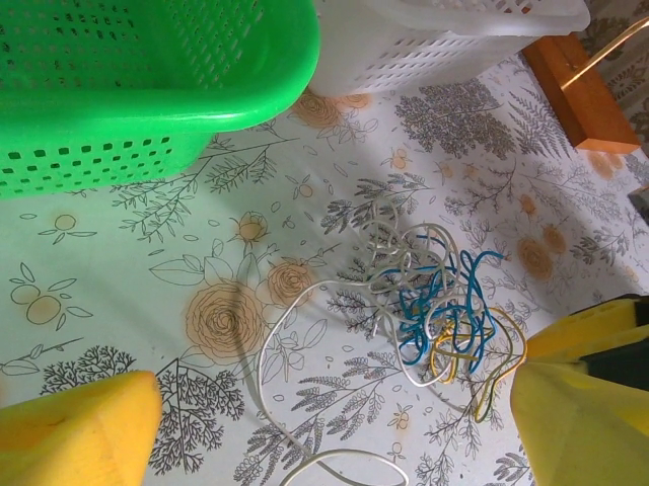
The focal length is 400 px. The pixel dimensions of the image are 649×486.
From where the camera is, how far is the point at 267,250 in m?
0.23

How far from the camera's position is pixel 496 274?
29.9 cm

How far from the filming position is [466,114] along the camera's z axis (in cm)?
37.5

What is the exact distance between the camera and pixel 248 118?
0.14 m

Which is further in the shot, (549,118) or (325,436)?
(549,118)

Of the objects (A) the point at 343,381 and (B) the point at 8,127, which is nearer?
(B) the point at 8,127

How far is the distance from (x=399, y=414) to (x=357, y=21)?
0.21 meters

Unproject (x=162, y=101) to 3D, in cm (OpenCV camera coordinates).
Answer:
(-5.1, -4.4, 12.0)

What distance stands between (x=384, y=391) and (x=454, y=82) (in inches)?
11.59

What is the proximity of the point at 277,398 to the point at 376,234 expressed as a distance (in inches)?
4.84

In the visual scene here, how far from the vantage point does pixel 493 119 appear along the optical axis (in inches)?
15.41

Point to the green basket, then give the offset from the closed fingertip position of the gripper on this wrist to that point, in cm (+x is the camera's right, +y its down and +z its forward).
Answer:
(152, 91), offset (-5.6, -8.2, 2.8)

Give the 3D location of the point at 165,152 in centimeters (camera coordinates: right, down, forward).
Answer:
(-7.2, -4.0, 17.4)

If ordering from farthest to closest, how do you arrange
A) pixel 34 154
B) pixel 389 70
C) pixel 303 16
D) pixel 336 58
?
pixel 389 70
pixel 336 58
pixel 303 16
pixel 34 154

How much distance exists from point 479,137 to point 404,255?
17.3 centimetres

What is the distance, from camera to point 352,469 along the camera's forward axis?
19.5 cm

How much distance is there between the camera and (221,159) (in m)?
0.24

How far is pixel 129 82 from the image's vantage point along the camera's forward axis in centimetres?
22.6
